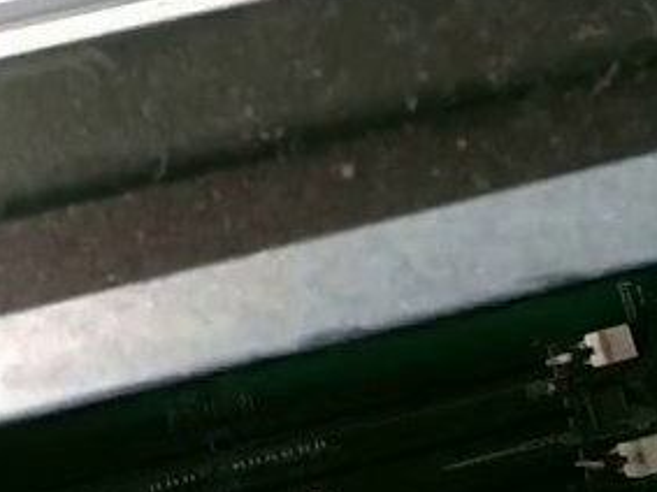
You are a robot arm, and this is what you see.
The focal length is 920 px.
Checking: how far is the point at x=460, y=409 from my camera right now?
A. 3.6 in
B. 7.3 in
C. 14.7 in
B
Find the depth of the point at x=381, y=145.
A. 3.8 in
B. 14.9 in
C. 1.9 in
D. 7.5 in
C
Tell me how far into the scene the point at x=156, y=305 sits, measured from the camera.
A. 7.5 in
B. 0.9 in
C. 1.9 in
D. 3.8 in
C
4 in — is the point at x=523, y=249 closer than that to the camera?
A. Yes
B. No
A
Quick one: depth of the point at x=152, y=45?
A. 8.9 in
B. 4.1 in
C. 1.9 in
C
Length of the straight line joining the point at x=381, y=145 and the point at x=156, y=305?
0.6 in
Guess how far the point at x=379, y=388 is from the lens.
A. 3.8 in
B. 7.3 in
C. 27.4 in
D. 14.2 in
B
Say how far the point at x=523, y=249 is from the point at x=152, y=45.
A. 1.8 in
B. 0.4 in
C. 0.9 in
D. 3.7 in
C
